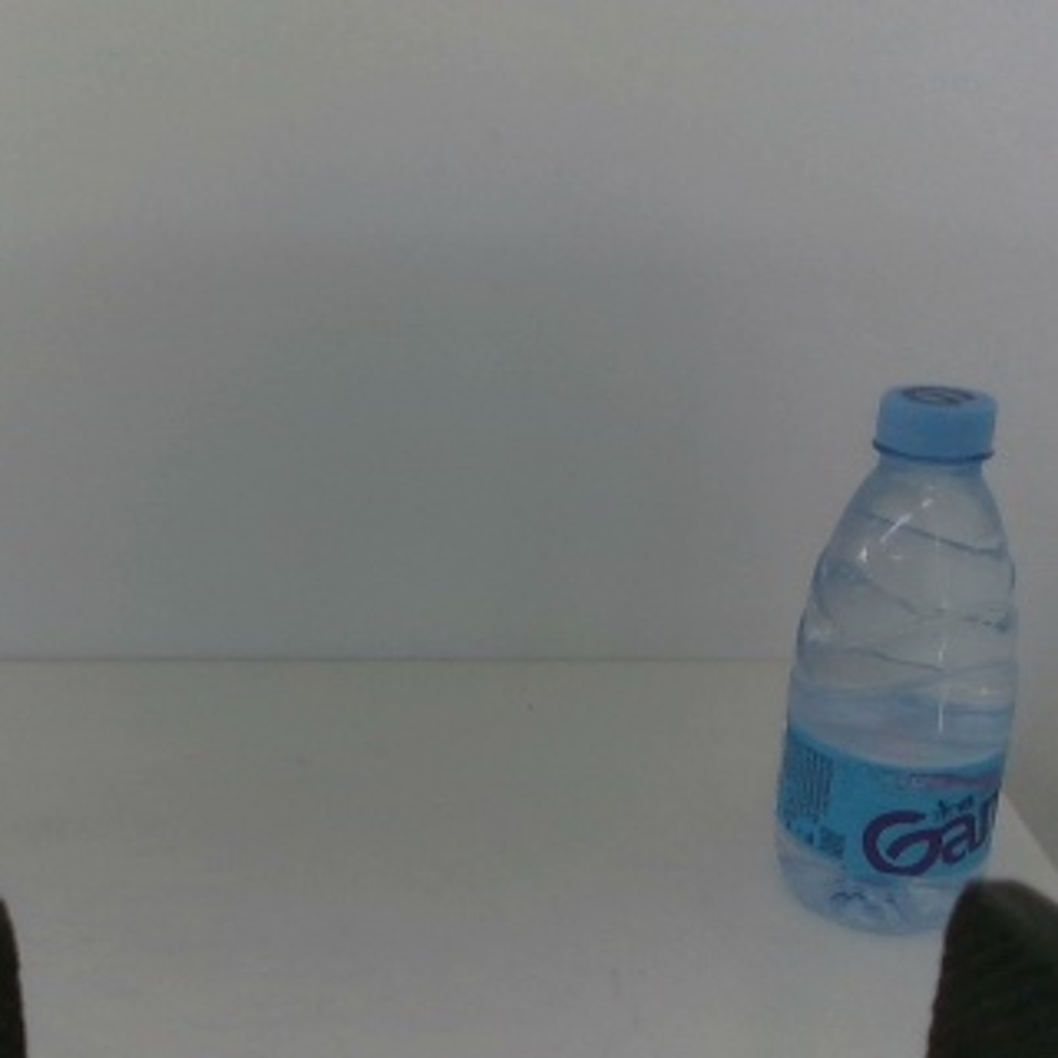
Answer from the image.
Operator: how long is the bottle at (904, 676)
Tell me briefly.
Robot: Physically, the bottle at (904, 676) is about 165 mm in length.
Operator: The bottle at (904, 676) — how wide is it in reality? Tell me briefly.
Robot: The bottle at (904, 676) is roughly 62 mm across.
